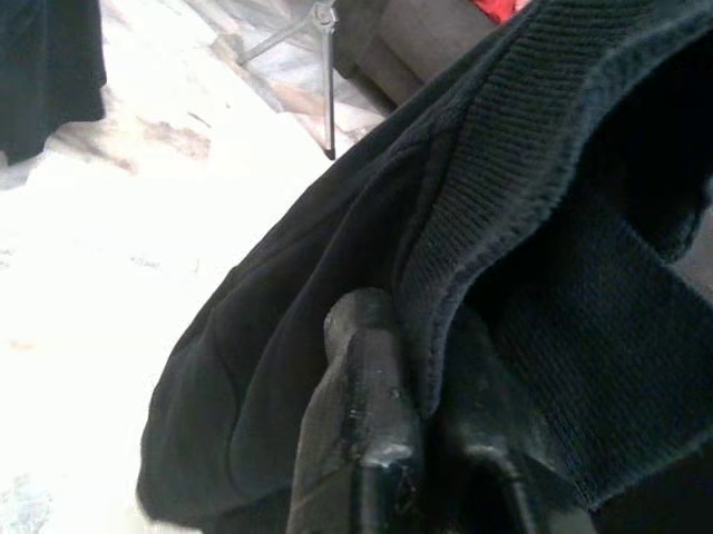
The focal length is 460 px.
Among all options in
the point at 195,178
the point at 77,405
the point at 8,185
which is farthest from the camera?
the point at 195,178

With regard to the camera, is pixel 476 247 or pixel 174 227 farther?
pixel 174 227

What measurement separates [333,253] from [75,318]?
741mm

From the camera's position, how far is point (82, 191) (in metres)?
0.829

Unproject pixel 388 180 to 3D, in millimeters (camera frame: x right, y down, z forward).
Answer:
(6, -18, 93)

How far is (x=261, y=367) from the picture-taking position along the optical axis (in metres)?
0.131

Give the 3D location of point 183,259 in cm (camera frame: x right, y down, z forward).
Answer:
(-33.5, -1.5, 85.7)

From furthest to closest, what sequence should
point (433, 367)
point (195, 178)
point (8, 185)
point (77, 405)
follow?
point (195, 178), point (8, 185), point (77, 405), point (433, 367)

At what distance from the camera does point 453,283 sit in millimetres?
64

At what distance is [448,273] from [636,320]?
0.107 feet

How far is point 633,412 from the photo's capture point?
0.071 m

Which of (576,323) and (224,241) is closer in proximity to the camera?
(576,323)

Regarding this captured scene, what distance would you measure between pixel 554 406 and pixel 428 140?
5.2 cm

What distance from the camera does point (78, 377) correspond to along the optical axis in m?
0.657

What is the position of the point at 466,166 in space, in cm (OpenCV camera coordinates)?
(1.6, -1.6, 7.0)

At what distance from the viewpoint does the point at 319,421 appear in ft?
0.202

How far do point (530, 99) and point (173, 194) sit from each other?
0.965m

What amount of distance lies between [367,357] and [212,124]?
117.5 cm

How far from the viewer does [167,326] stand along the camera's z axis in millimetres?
770

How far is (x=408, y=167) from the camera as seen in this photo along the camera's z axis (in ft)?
0.284

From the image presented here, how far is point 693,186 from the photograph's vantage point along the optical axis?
0.274 feet

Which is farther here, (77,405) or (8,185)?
(8,185)
